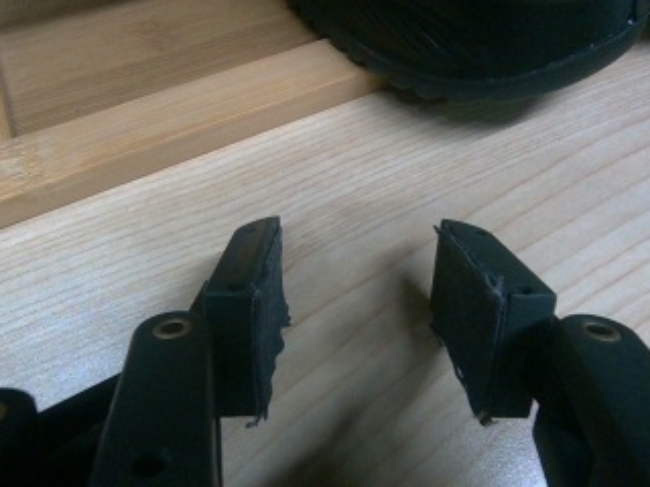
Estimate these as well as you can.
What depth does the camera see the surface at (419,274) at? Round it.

Approximately 12 cm

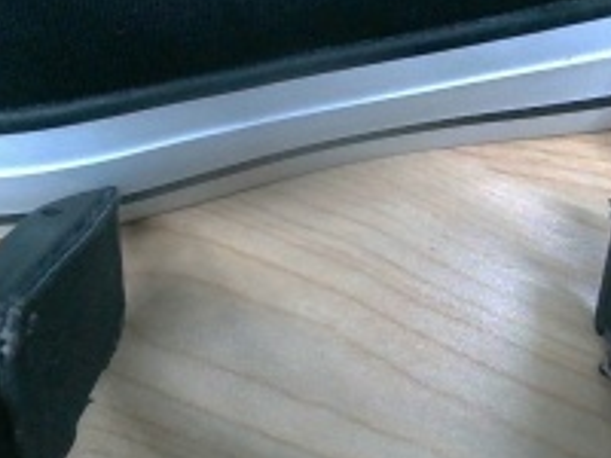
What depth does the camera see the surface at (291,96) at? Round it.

Approximately 9 cm

